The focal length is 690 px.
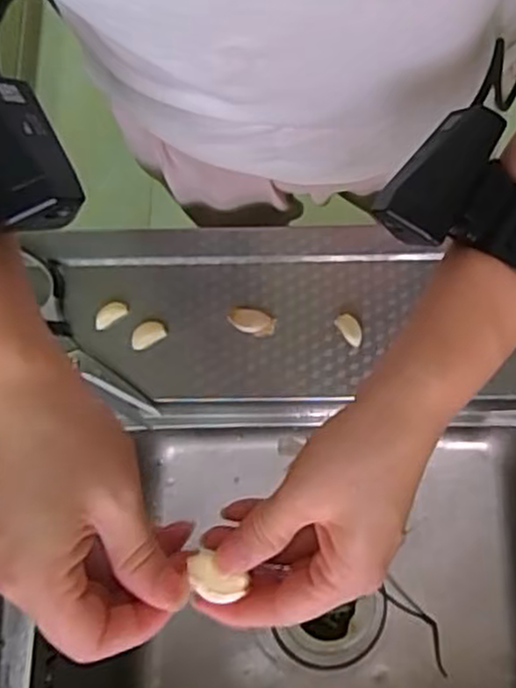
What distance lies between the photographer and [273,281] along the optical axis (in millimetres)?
530

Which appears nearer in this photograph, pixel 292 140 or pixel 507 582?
pixel 292 140

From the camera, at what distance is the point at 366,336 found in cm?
51.2

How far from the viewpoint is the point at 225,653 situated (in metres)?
0.72

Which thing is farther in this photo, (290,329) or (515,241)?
(290,329)

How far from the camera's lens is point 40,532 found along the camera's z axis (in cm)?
30.1

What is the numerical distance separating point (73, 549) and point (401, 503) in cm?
12.9

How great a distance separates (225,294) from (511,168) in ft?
0.92

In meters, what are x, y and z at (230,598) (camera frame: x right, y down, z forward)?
(-0.008, 0.104, 0.326)

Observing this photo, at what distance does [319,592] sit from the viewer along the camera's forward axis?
30.9 centimetres

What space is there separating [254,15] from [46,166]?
10.9cm

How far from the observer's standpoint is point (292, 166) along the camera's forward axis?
1.430 ft

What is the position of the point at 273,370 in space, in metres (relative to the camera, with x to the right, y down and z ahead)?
(0.014, 0.016, 0.530)

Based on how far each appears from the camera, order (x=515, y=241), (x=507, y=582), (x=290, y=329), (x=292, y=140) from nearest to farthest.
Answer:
(x=515, y=241)
(x=292, y=140)
(x=290, y=329)
(x=507, y=582)

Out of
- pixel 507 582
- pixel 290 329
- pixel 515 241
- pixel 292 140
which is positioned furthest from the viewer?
pixel 507 582

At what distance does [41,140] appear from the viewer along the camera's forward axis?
1.010 feet

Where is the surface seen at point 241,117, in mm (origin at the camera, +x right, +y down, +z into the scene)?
(-9, -127, 376)

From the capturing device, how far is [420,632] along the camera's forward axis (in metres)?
0.69

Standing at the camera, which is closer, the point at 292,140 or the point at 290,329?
the point at 292,140

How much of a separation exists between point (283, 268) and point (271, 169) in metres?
0.11

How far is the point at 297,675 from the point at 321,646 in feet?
0.10

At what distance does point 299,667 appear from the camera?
0.71 metres

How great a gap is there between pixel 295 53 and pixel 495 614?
0.57m
